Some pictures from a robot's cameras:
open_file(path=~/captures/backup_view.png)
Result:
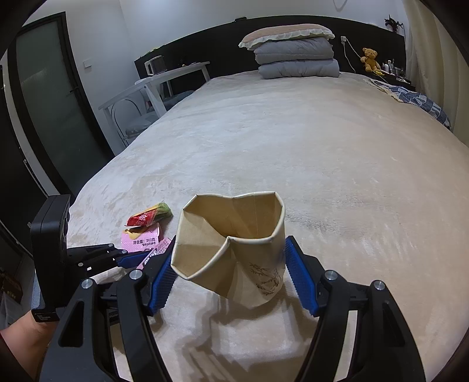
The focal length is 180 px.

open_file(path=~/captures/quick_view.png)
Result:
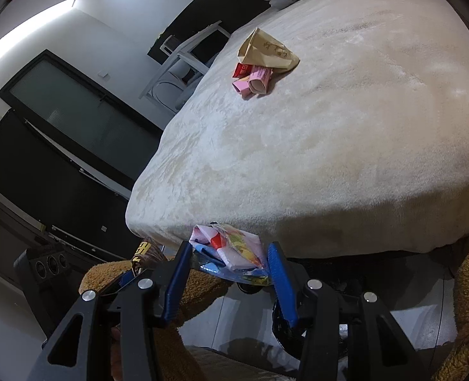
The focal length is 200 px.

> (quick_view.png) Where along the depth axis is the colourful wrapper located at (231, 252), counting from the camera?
~4.5 inches
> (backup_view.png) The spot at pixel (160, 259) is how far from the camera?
~3.4 inches
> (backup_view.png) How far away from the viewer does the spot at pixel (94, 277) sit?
~8.2 inches
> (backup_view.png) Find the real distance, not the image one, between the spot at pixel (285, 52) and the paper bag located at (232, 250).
~52.6 inches
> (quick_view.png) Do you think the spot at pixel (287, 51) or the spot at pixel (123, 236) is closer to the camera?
The spot at pixel (287, 51)
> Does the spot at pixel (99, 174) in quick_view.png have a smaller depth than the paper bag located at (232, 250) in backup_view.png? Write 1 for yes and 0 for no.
0
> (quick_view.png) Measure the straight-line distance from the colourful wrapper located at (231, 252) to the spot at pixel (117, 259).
~53.7 inches
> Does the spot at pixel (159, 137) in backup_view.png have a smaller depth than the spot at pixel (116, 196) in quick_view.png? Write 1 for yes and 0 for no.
1
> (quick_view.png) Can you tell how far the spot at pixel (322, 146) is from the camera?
~6.6 inches
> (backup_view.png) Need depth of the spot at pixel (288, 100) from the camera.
~21.3 inches
